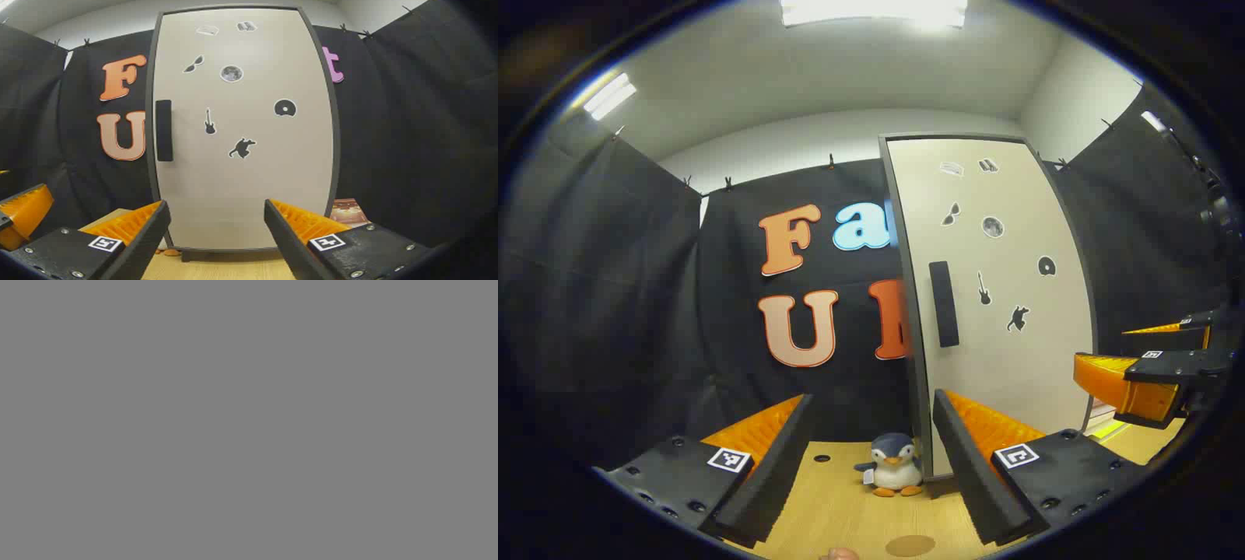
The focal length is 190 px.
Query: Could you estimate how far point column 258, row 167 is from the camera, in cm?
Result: 36.5
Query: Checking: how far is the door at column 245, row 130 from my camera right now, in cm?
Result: 35.9
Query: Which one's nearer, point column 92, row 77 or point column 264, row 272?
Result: point column 264, row 272
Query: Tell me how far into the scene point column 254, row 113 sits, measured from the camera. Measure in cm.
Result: 35.7
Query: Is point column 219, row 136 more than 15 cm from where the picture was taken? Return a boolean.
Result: true
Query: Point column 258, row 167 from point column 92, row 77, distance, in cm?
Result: 107.2
